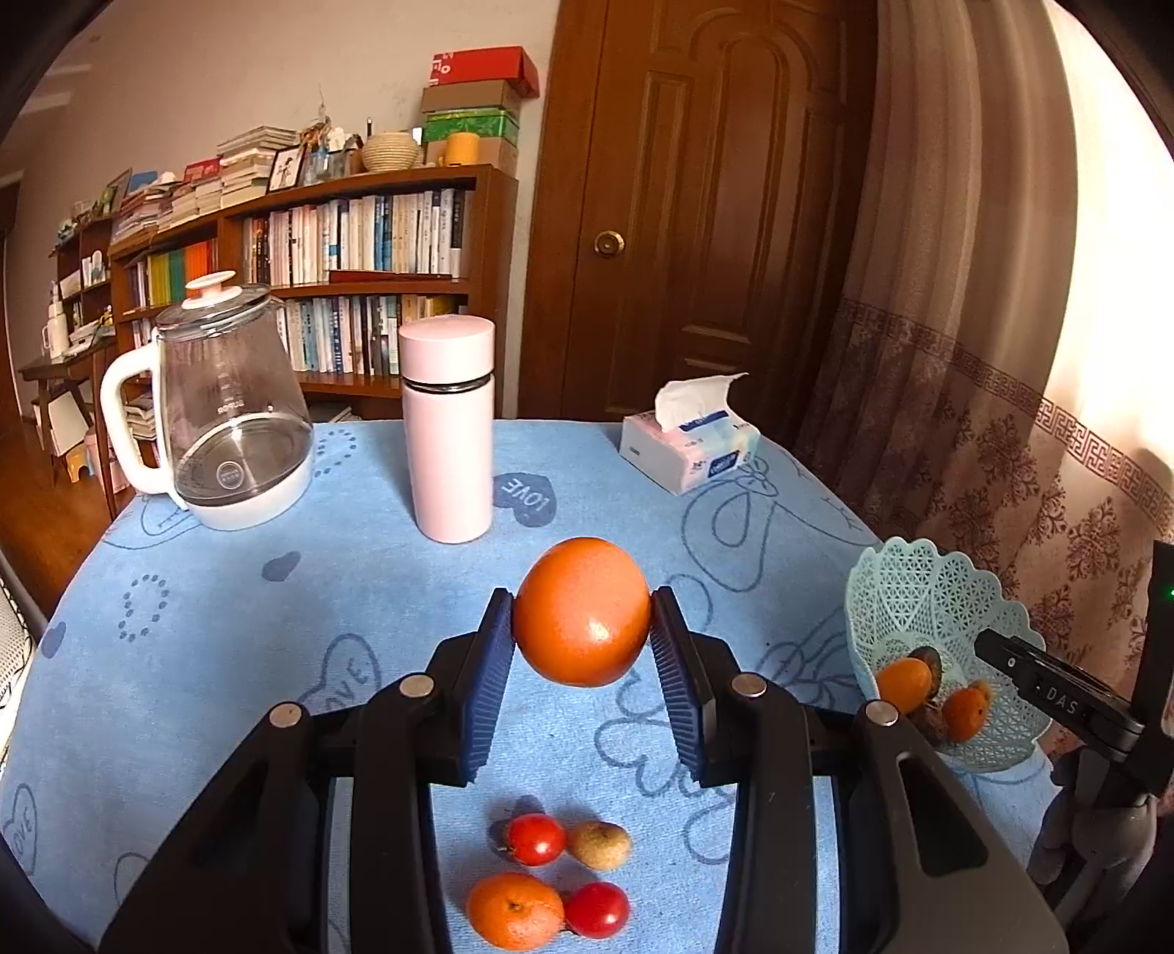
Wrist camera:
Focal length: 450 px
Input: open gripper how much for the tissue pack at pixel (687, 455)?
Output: about 6.6 cm
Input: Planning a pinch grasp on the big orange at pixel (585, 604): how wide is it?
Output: about 3.4 cm
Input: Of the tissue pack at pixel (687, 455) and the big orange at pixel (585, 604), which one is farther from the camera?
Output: the tissue pack
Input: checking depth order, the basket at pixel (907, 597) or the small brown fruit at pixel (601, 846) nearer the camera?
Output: the small brown fruit
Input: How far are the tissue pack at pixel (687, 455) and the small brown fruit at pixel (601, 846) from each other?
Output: about 32.6 cm
